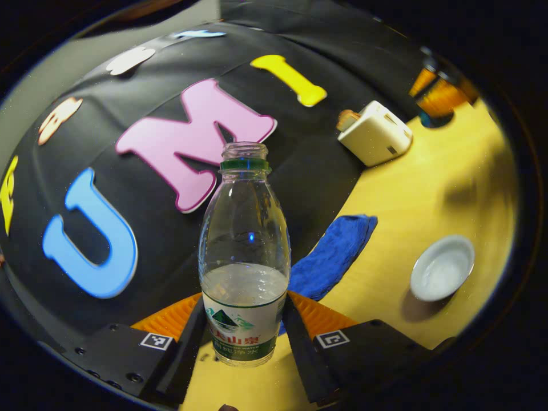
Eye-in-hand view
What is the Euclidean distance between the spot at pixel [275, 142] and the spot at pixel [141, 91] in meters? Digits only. 0.451
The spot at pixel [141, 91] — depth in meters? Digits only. 0.331
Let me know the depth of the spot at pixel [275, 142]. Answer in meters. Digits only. 0.448
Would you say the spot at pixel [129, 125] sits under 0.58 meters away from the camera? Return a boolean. True
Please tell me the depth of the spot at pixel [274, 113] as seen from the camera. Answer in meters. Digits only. 0.454
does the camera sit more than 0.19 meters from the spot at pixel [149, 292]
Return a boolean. True
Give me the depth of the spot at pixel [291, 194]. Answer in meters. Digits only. 0.457
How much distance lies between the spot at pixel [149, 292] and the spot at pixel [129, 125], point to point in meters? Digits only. 0.487
